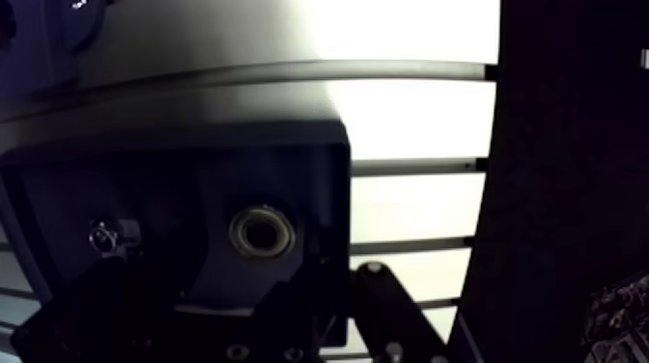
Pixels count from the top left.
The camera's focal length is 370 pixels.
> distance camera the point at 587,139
~114cm
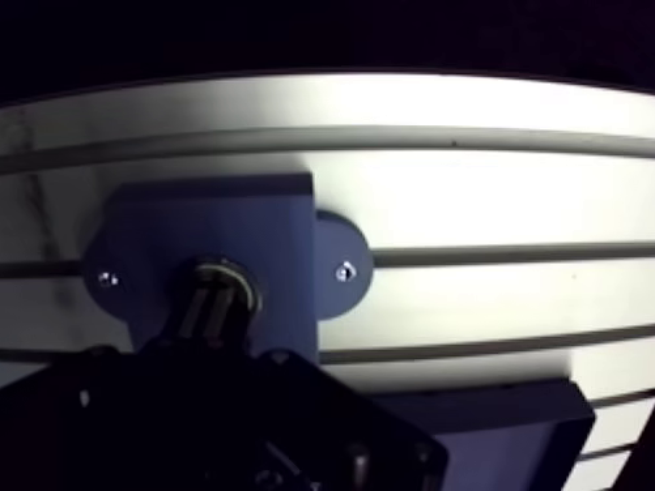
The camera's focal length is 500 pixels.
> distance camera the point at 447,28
~17cm
